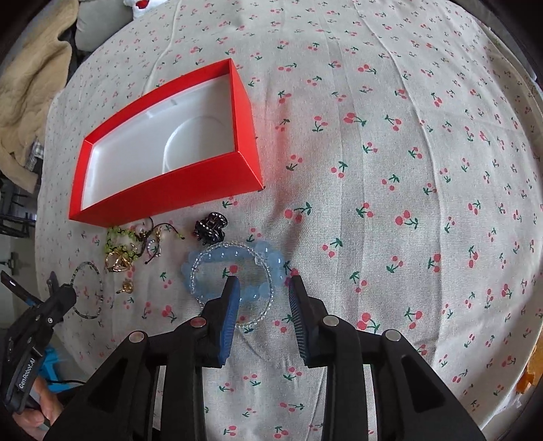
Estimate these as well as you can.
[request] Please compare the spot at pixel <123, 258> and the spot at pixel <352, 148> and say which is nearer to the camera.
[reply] The spot at pixel <352, 148> is nearer the lens.
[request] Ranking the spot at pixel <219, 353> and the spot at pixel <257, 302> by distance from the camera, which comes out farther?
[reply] The spot at pixel <257, 302> is farther.
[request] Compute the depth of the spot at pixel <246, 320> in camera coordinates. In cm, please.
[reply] It's roughly 13.8 cm from the lens.
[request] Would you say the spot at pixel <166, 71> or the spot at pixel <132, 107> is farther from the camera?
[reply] The spot at pixel <166, 71>, I'd say.
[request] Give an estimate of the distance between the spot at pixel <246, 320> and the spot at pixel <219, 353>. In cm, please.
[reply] Looks like 7.6 cm.
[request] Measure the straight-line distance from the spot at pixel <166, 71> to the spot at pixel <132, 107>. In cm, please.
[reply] That's roughly 11.6 cm.
